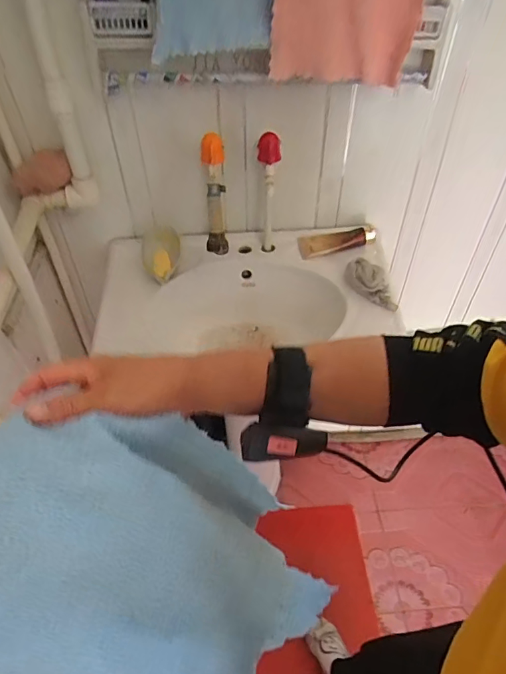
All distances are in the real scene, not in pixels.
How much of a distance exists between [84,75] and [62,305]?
480 millimetres

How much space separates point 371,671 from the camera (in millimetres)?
796

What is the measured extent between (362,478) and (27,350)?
106.1 cm

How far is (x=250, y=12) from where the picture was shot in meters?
0.871

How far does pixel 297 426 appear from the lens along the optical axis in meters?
0.371

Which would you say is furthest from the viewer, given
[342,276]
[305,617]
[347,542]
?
[347,542]

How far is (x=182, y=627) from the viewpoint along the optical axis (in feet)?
1.046

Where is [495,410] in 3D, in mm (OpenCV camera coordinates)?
(168, 52, 309)

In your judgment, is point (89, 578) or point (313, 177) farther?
point (313, 177)

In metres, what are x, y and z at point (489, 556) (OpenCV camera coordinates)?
(0.711, 0.659, 1.272)

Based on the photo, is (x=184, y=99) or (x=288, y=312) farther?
(x=288, y=312)

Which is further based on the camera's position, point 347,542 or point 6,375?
point 347,542

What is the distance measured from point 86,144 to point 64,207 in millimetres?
131

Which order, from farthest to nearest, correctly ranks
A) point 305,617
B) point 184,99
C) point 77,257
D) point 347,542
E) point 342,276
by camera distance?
point 347,542
point 77,257
point 342,276
point 184,99
point 305,617

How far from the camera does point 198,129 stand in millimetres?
932

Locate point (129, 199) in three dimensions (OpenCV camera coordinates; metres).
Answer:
(-0.259, -0.279, 1.023)

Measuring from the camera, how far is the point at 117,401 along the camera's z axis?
340 millimetres

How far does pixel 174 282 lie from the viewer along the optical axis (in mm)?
1012

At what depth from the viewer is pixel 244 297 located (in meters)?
1.051

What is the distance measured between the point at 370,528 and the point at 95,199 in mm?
1161

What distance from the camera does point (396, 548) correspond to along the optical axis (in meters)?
1.296

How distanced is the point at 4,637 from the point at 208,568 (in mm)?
163

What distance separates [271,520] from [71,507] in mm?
1185
